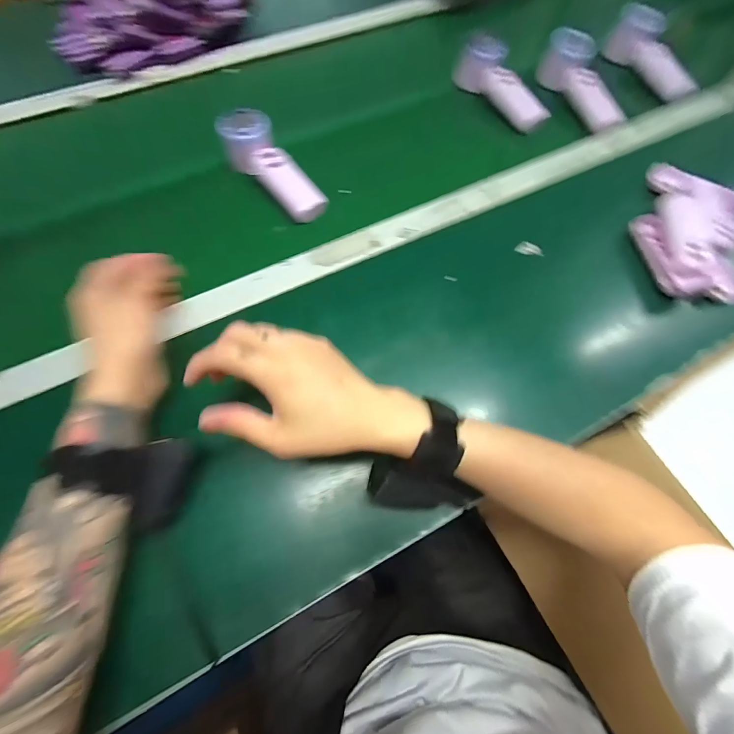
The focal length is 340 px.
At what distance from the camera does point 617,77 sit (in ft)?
1.92

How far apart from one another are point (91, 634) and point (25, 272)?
56.5 cm

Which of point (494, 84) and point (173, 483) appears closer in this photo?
point (173, 483)

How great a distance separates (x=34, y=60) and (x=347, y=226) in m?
0.74

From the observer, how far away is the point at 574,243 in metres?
0.59

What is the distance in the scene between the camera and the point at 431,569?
0.46 meters

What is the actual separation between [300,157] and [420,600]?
0.73 meters

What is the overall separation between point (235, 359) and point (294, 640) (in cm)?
36.1

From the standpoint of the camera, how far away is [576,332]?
0.65 m

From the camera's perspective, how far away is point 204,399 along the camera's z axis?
34.4cm

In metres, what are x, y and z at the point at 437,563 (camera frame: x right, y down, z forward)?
(0.095, 0.265, 0.458)

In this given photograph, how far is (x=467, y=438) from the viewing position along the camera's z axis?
0.27 m

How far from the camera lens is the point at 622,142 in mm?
507

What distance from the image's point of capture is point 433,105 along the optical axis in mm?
551

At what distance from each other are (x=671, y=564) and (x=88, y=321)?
1.516 feet

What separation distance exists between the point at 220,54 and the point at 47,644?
0.74 metres

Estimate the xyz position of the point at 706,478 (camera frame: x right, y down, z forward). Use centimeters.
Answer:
(74.6, 24.5, 74.5)

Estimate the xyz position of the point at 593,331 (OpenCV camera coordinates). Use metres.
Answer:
(0.411, -0.065, 0.614)

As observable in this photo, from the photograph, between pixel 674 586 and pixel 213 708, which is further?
pixel 213 708

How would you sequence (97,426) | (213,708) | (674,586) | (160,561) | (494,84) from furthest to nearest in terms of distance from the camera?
(213,708) > (494,84) > (160,561) > (97,426) > (674,586)

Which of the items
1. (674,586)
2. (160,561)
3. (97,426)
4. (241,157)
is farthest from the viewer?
(241,157)

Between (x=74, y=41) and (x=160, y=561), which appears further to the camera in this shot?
(x=74, y=41)

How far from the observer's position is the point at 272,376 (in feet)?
0.77
